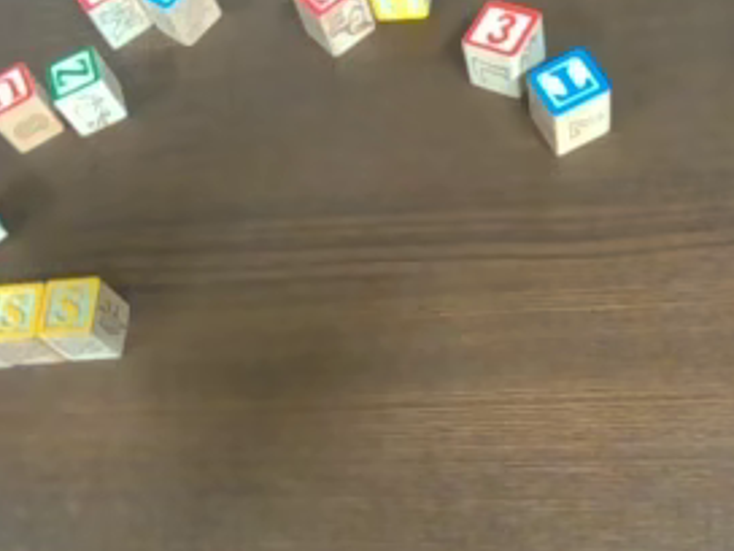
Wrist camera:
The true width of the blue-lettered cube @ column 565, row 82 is 4 cm.
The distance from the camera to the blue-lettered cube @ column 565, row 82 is 41 cm.
